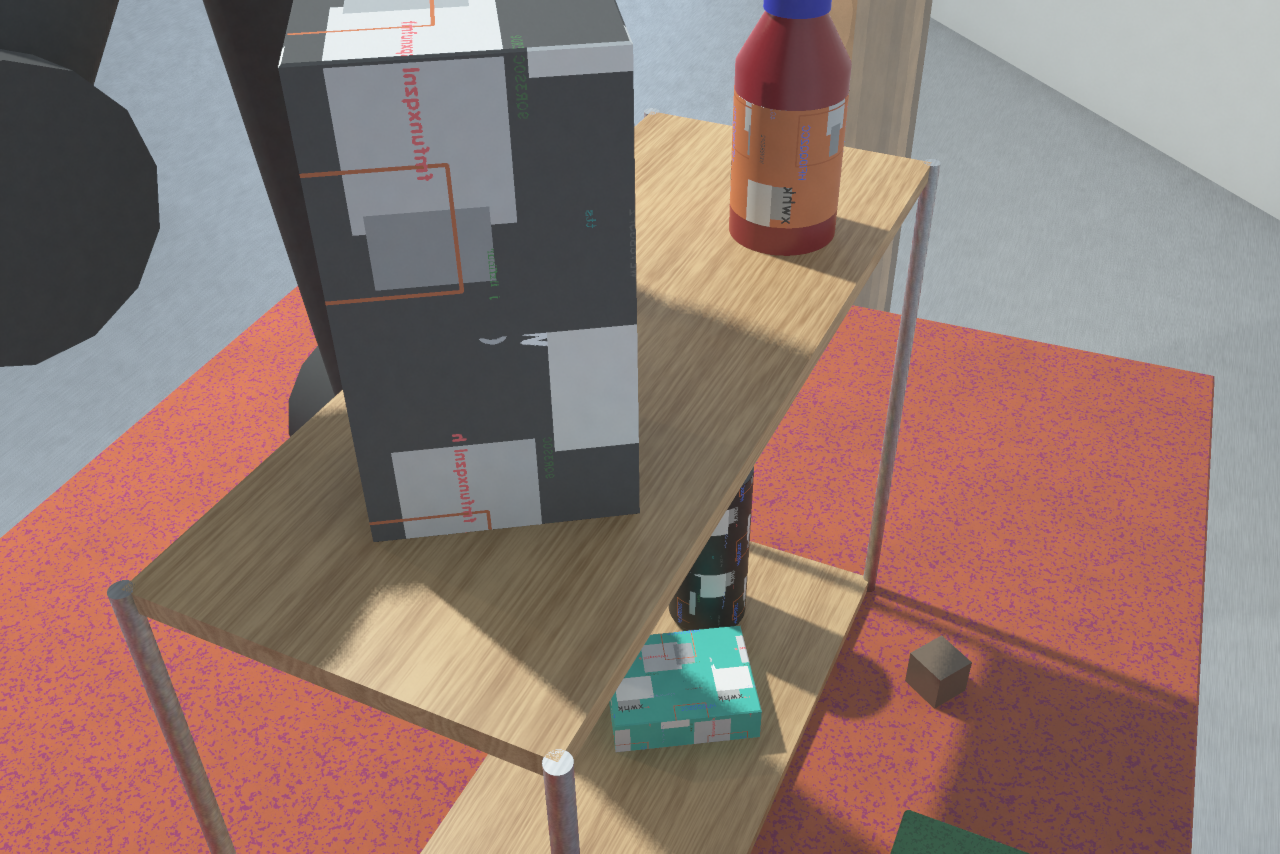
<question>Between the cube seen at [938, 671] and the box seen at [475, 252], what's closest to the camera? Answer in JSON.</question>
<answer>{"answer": "box"}</answer>
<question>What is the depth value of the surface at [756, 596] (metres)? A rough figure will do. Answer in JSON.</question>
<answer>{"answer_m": 0.85}</answer>
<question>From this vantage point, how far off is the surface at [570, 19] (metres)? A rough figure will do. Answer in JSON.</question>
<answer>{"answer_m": 0.35}</answer>
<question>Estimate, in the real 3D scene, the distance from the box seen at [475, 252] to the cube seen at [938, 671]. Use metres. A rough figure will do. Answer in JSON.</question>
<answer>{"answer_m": 0.51}</answer>
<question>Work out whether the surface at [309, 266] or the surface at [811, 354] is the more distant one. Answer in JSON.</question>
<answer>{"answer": "surface at [309, 266]"}</answer>
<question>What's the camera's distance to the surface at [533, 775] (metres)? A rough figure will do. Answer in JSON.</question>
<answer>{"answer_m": 0.73}</answer>
